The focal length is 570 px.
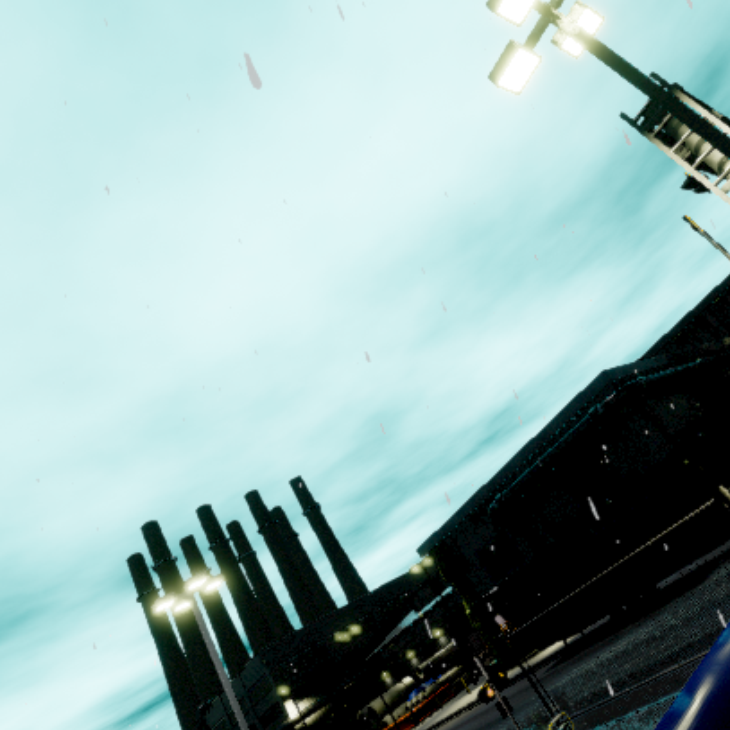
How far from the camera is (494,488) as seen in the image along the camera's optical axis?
39672 mm

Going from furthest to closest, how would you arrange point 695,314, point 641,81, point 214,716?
point 214,716 → point 695,314 → point 641,81

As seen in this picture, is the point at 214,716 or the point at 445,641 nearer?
the point at 445,641

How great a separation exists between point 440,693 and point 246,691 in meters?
30.7

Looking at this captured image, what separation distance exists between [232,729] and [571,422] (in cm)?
6638

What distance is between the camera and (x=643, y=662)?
1859cm

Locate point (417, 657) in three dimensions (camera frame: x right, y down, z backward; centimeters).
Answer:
(583, 3167, -6273)

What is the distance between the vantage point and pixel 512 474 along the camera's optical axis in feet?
128

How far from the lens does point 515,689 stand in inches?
1283

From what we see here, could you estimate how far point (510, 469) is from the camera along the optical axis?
38.5 metres

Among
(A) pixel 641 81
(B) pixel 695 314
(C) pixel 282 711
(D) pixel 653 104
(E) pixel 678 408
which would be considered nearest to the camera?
(A) pixel 641 81

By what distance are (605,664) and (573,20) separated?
2279cm

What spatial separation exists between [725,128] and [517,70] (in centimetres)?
356

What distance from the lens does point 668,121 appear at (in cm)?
971

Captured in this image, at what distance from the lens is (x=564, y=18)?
27.2 ft

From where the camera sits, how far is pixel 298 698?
66.9 m

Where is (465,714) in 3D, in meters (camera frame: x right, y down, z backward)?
(6.62, 22.65, -37.39)

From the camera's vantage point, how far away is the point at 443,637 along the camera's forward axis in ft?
195

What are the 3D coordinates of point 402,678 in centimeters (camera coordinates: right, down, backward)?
(441, 3507, -6486)

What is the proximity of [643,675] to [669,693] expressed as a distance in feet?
16.2

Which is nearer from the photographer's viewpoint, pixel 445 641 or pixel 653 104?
pixel 653 104

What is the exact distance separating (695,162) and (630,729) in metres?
12.1
